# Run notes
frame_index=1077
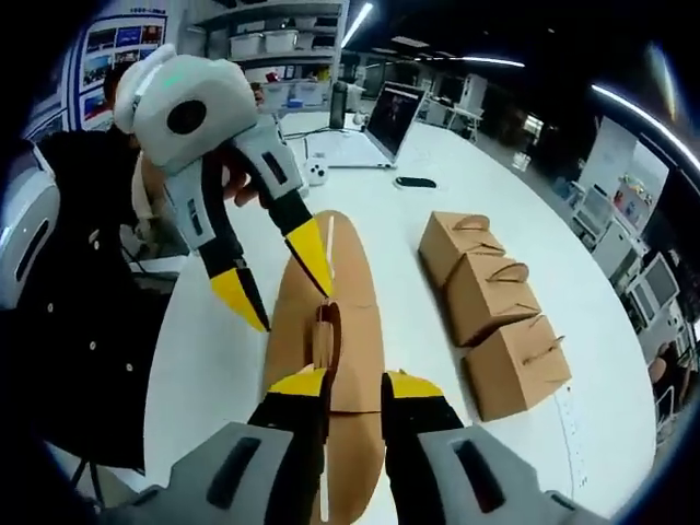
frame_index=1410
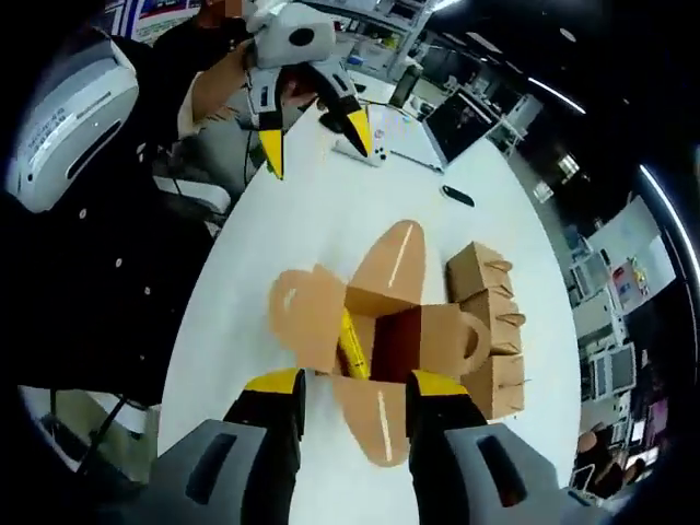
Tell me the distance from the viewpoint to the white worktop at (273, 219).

35.0 cm

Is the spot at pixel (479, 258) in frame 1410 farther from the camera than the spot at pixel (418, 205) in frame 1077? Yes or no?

no

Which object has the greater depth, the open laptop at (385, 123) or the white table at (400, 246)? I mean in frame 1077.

the open laptop

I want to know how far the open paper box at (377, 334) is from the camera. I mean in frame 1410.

31.5 cm

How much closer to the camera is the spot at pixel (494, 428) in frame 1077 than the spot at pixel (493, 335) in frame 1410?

9.7 cm

